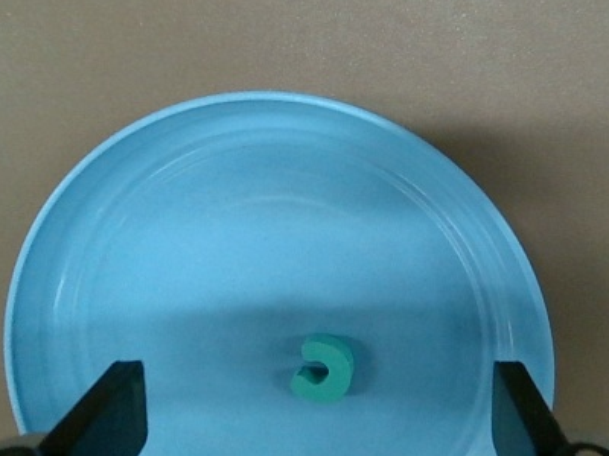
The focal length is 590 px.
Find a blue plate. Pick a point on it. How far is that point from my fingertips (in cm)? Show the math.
Where the fingertips would meet: at (321, 373), depth ≈ 16.4 cm
Blue plate: at (236, 227), depth ≈ 22.6 cm
Forward = object depth − fingertip depth = 22.6 − 16.4 = 6.2 cm
Right of the fingertips ≈ -3.6 cm
Down from the fingertips ≈ -3.3 cm
Straight-line distance = √(forward² + right² + down²) = √(6.2² + (-3.6)² + (-3.3)²) = 7.9 cm
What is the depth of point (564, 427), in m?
0.226
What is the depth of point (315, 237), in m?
0.223
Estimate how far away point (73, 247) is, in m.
0.224
